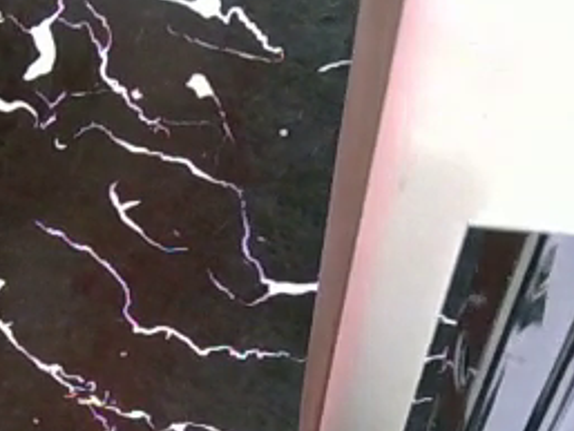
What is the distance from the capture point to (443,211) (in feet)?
0.22

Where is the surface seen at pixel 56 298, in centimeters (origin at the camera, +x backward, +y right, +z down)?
(-25.1, -6.5, 2.4)

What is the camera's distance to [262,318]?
0.23m

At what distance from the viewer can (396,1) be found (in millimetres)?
65

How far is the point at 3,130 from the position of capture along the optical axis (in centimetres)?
25.6

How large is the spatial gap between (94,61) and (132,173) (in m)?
0.03

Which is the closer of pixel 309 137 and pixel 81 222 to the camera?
pixel 309 137

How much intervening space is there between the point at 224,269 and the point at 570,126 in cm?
17.4

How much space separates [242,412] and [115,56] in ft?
0.33

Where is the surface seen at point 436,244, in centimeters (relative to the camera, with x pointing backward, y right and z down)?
(-7.0, 1.2, 0.2)

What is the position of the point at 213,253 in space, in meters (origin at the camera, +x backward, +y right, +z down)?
(-0.236, -0.019, 0.011)

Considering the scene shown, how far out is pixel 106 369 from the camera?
246 millimetres

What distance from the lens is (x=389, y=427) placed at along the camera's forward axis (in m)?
0.08

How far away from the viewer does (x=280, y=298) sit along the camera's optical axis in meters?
0.23

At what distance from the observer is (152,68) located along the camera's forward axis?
24.1 centimetres

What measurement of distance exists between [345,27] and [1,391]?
14.3 cm

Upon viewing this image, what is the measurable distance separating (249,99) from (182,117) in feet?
0.06

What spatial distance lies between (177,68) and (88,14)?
30 mm

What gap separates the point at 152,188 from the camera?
24.1 centimetres
